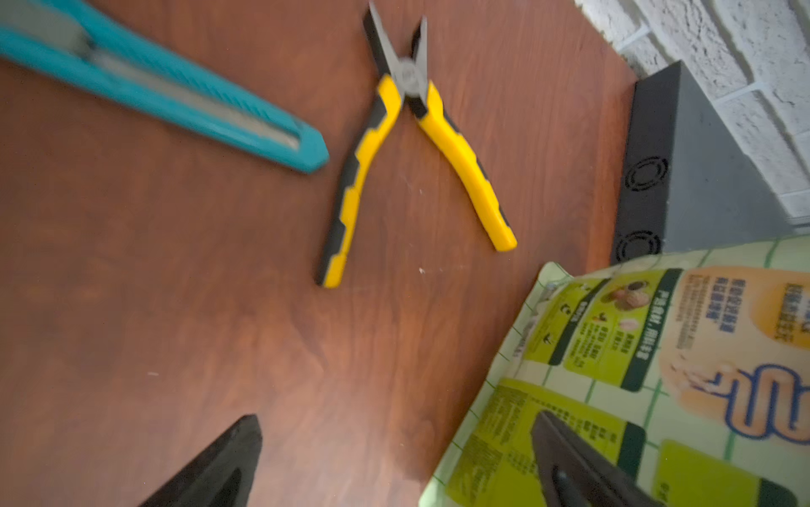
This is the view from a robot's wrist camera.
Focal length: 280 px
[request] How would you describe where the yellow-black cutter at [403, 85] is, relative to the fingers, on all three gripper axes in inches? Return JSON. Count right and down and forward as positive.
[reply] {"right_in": 0.1, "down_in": -3.9, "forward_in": 5.7}
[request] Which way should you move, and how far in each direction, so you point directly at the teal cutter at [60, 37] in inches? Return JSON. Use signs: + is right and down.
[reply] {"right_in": -5.3, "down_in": -4.4}
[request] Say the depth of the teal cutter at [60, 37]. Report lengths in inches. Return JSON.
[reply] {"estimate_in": 4.4}
